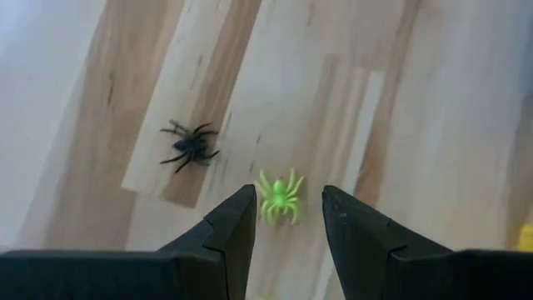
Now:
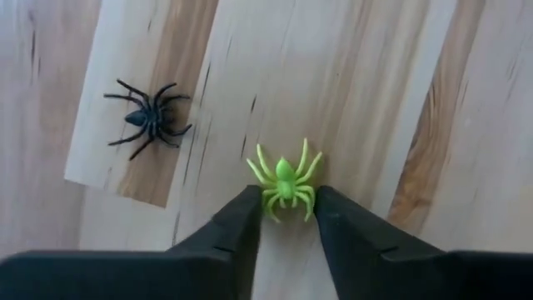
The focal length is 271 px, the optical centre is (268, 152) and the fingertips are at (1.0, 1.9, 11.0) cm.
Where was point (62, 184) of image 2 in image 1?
[120, 191]
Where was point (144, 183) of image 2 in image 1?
[181, 191]
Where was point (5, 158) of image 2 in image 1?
[81, 172]
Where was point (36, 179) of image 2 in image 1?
[100, 187]
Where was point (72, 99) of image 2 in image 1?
[134, 130]
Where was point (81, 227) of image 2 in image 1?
[130, 224]
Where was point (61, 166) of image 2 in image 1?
[120, 177]
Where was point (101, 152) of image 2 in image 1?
[151, 169]
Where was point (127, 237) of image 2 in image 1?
[163, 231]
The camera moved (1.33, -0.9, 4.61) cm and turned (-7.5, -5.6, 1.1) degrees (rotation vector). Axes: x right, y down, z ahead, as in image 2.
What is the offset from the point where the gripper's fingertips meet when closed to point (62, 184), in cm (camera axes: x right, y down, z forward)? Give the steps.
In image 1: (120, 191)
Lens distortion: small
With the camera's turn undone = (120, 191) rotated by (7.5, 5.6, -1.1) degrees = (154, 157)
Parallax in x = 154 - 62 = 92 px
Pixels from centre = 154 - 268 = -114 px
Depth = (focal length * move right - pixels from centre * move ahead) / parallax = (271 * 1.33 - (-114) * 4.61) / 92 = (360.43 - (-525.54)) / 92 = 885.97 / 92 = 9.6 cm
Right of the camera = (x - centre x) * depth / focal length = (62 - 268) * 9.6 / 271 = -7.3 cm
Down from the camera = (y - centre y) * depth / focal length = (184 - 152) * 9.6 / 271 = 1.1 cm
Offset = (right, down, depth) - fingertips = (-7.3, 1.1, 9.6) - (1.0, 1.9, 11.0) = (-8.3, -0.8, -1.4) cm
Between the fingers? no
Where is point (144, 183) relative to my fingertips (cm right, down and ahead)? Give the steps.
In image 1: (181, 191)
Lens distortion: small
With the camera's turn undone = (181, 191) rotated by (7.5, 5.6, -1.1) degrees = (211, 156)
Parallax in x = 211 - 144 = 67 px
Pixels from centre = 211 - 268 = -57 px
Depth = (focal length * move right - pixels from centre * move ahead) / parallax = (271 * 1.33 - (-57) * 4.61) / 67 = (360.43 - (-262.77)) / 67 = 623.2 / 67 = 9.3 cm
Right of the camera = (x - centre x) * depth / focal length = (144 - 268) * 9.3 / 271 = -4.3 cm
Down from the camera = (y - centre y) * depth / focal length = (183 - 152) * 9.3 / 271 = 1.1 cm
Offset = (right, down, depth) - fingertips = (-4.3, 1.1, 9.3) - (1.0, 1.9, 11.0) = (-5.3, -0.8, -1.7) cm
Between the fingers? no
